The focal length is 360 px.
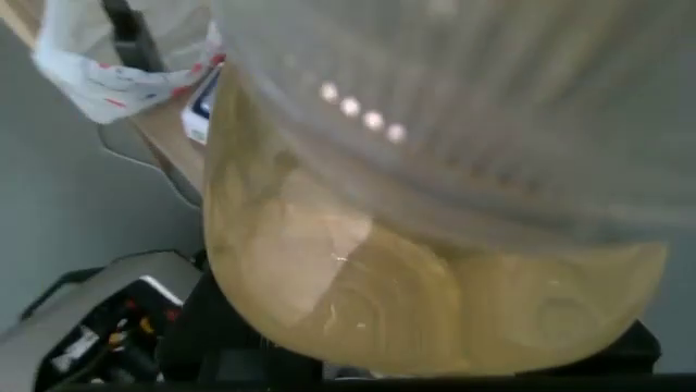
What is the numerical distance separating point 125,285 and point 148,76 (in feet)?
2.09

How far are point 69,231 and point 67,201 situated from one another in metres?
0.10

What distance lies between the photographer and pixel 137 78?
48.2cm

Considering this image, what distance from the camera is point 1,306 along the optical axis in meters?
0.96

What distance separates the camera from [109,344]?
83.6cm

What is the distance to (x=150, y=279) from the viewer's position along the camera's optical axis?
3.005 ft

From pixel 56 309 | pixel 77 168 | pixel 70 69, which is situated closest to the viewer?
pixel 70 69

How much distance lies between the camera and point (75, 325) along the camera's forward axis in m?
0.81

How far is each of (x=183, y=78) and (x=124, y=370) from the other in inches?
28.08

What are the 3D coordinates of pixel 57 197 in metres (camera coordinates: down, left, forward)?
(0.010, 0.915, 1.102)

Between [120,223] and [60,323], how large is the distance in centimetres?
37.0

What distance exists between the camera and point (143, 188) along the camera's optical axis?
116.5cm

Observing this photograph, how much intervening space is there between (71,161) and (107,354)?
68.2 centimetres

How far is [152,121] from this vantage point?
0.53m

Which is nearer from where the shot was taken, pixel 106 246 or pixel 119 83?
pixel 119 83

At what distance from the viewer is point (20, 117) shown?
1193 millimetres

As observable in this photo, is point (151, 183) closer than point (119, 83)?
No

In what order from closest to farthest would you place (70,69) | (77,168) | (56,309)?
(70,69) → (56,309) → (77,168)

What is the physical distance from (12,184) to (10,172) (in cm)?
4.5

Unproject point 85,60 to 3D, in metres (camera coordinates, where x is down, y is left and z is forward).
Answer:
(-0.171, 0.334, 0.446)

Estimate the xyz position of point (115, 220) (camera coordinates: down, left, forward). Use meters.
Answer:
(0.082, 0.732, 1.108)

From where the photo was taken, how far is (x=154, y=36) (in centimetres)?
57.1
